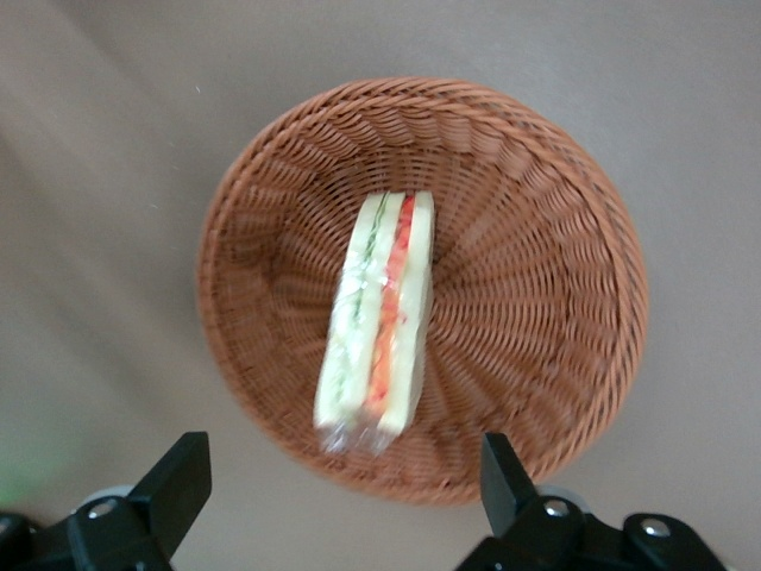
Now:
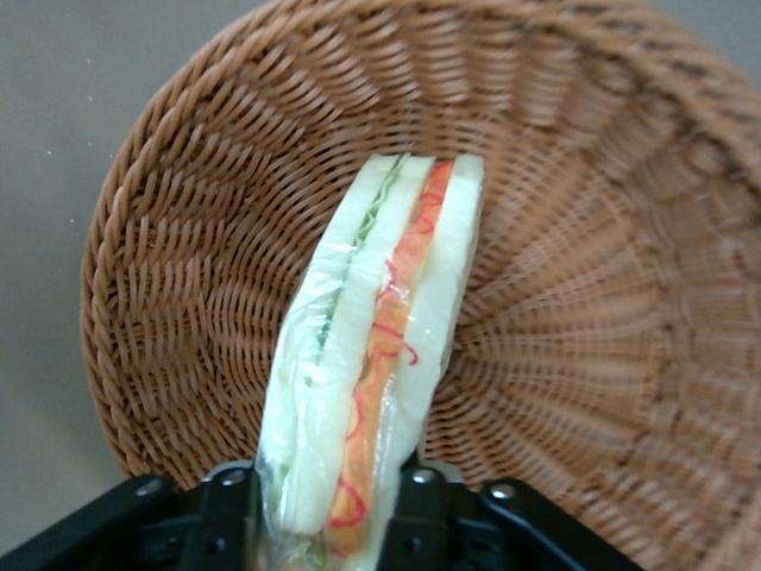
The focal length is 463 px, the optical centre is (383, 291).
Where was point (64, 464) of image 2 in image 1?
[190, 408]
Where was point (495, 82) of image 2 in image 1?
[427, 133]
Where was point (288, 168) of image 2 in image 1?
[309, 198]
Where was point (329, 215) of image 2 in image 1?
[339, 226]
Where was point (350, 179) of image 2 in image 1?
[350, 202]
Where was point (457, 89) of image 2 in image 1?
[407, 138]
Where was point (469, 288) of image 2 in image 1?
[434, 261]
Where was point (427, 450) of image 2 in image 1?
[423, 368]
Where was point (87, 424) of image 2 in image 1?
[201, 380]
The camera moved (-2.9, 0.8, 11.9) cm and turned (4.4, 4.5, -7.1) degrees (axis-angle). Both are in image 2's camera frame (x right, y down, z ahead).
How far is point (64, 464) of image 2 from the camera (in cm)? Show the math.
Same point in image 1: (190, 408)
Lens distortion: small
With the camera's turn undone = (190, 408) rotated by (-4.4, -4.5, 7.1) degrees = (125, 423)
Disparity in x = 125 − 64 = 61 px
Pixels from centre = 125 − 383 = -258 px
Depth = (focal length × move right − pixels from centre × move ahead) ÷ disparity = (463 × (-2.9) − (-258) × 11.9) ÷ 61 = (-1342.7 − (-3070.2)) ÷ 61 = 1727.5 ÷ 61 = 28.3 cm
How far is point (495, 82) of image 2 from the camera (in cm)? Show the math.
Same point in image 1: (427, 133)
Lens distortion: small
With the camera's turn undone = (427, 133) rotated by (-4.4, -4.5, 7.1) degrees = (406, 177)
Disparity in y = 177 − 82 = 95 px
Pixels from centre = 177 − 291 = -114 px
Depth = (focal length × move down − pixels from centre × move ahead) ÷ disparity = (463 × 0.8 − (-114) × 11.9) ÷ 95 = (370.4 − (-1356.6)) ÷ 95 = 1727 ÷ 95 = 18.2 cm
